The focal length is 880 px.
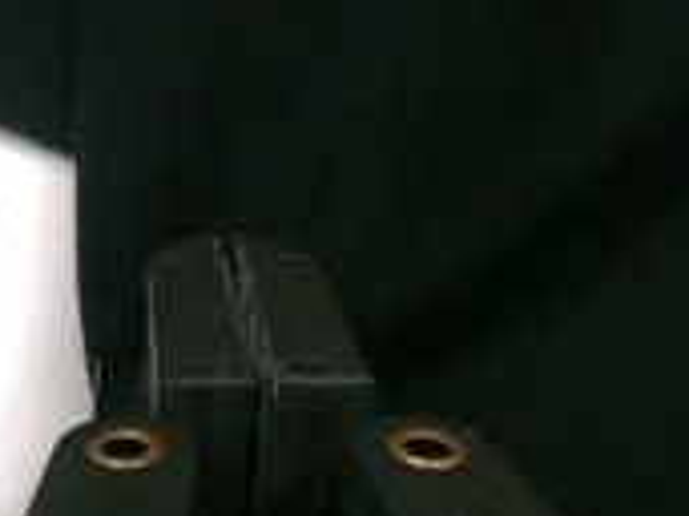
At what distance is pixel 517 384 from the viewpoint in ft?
0.433

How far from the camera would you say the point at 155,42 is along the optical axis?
0.484 feet

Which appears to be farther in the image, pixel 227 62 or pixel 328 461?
pixel 227 62

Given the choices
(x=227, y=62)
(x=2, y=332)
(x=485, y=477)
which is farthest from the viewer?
(x=227, y=62)

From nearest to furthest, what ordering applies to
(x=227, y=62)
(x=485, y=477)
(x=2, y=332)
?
(x=485, y=477)
(x=2, y=332)
(x=227, y=62)

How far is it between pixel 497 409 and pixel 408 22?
7.3 cm

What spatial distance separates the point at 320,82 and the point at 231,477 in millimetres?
85

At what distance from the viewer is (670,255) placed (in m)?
0.153

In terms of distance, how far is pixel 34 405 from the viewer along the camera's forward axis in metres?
0.118

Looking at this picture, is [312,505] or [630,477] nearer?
[312,505]

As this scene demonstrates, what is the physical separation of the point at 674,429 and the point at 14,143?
10.9 cm

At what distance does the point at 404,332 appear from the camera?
12.8cm

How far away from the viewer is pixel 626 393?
0.445ft

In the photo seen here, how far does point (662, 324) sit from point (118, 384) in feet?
0.276

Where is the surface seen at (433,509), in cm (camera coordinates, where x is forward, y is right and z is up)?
(7.1, 0.7, -2.0)

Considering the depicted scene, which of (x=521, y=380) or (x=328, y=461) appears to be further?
(x=521, y=380)

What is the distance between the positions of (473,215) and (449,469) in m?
0.070

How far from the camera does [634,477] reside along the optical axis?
128 millimetres

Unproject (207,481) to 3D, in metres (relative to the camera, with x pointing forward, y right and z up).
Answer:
(0.084, -0.013, -0.022)

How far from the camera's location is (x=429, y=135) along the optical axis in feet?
0.494

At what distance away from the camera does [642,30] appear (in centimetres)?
17.1

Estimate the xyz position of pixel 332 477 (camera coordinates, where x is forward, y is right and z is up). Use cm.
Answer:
(8.3, -0.1, -2.1)
